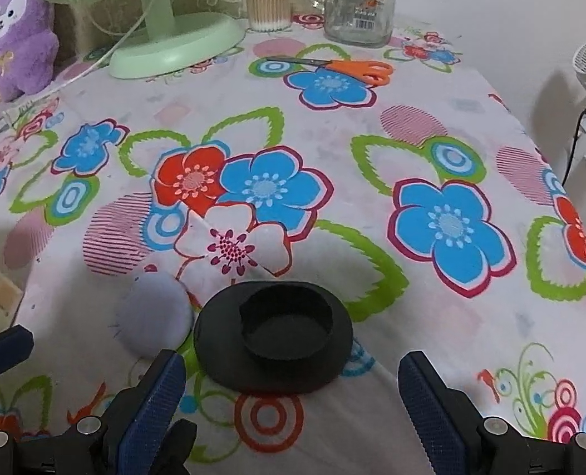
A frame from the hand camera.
Seen from the camera, the spot at x=387, y=416 lies at a depth of 127mm.
Of the spot at x=149, y=441 and the spot at x=52, y=211, the one nearer the lens is the spot at x=149, y=441.
The depth of the spot at x=206, y=393 is 136mm.
Between the spot at x=552, y=114 and the spot at x=370, y=45, the one that comes first in depth is the spot at x=370, y=45.
Relative to the camera, the spot at x=255, y=431 sits at a depth of 126mm.
